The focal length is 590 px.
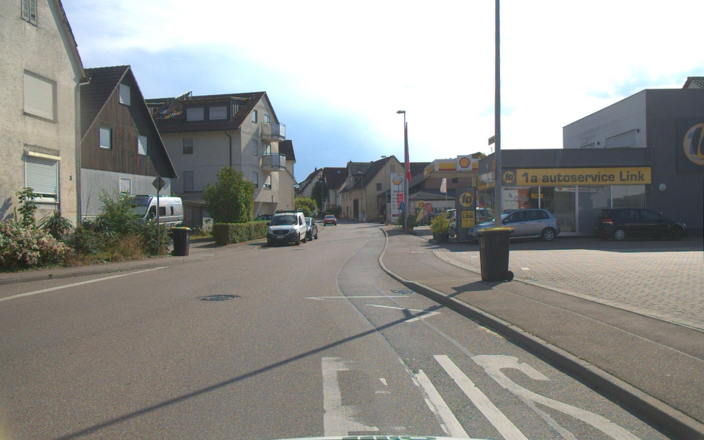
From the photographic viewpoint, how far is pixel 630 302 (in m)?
9.07

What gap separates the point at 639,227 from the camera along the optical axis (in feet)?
88.3

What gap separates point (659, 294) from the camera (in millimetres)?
9682

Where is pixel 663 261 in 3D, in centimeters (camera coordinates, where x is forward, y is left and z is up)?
(1443, -744, -104)

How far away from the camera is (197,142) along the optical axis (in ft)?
171

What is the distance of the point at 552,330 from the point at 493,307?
5.93ft

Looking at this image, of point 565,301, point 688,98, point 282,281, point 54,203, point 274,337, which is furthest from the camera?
point 688,98

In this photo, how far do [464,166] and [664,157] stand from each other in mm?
19636

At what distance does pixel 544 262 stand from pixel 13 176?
1632 centimetres

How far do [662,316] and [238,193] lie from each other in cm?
3045

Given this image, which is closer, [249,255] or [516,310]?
[516,310]

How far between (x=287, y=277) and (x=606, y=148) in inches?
821

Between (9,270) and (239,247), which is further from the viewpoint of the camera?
(239,247)

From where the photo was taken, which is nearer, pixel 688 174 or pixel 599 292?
pixel 599 292

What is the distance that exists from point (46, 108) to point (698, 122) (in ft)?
94.6

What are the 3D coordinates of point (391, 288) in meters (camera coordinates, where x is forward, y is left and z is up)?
(12.26, -0.69, -1.42)

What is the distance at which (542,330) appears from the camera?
710 cm

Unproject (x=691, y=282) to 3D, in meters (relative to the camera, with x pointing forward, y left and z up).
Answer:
(10.55, -5.95, -1.13)

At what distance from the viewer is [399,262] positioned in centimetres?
1776

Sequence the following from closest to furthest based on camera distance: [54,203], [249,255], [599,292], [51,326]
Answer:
1. [51,326]
2. [599,292]
3. [54,203]
4. [249,255]

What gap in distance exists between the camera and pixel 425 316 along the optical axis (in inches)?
351

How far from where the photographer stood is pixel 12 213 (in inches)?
733

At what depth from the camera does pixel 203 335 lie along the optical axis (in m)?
7.55
